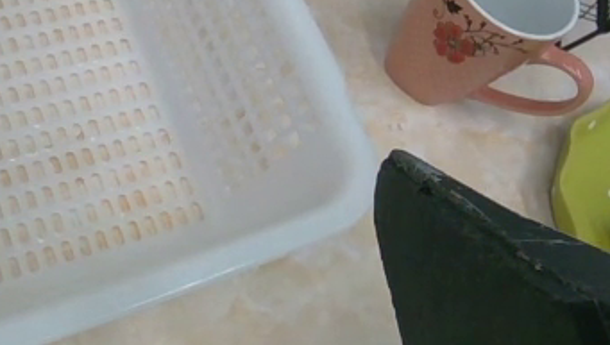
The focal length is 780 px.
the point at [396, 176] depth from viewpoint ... 0.142m
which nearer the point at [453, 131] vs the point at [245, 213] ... the point at [245, 213]
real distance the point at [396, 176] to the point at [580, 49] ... 0.517m
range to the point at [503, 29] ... 0.439m
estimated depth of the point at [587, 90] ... 0.482m
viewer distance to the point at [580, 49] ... 0.616m
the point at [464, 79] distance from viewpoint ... 0.491m
